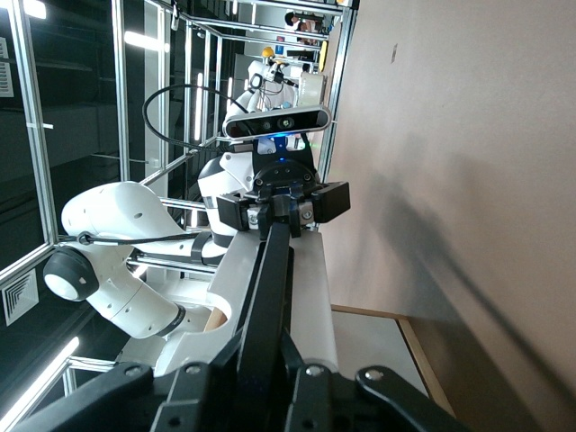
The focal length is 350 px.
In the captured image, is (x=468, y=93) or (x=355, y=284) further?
(x=355, y=284)

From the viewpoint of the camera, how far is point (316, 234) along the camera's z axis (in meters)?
0.280

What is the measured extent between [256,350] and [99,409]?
0.176 feet

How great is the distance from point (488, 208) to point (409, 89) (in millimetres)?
290

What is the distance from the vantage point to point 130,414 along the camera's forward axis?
0.098 meters

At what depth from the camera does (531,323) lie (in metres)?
0.197

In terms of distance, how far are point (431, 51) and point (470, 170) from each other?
20.6 cm

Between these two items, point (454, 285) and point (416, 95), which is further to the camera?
point (416, 95)

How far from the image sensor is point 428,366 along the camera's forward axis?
0.301 metres

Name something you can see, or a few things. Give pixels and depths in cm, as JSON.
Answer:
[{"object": "bar", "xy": [267, 296], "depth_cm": 16.2}]

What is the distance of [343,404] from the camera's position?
104 mm

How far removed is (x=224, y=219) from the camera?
30.2 centimetres

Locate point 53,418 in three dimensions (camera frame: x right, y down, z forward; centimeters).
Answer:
(-6.2, 5.3, 9.1)

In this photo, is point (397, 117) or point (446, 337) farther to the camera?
point (397, 117)

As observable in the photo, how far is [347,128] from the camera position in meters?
1.045

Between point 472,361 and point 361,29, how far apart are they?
3.430 feet

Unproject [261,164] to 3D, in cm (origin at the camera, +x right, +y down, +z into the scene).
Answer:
(-2.7, -5.1, 33.1)

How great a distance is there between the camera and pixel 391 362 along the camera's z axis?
29.6 centimetres
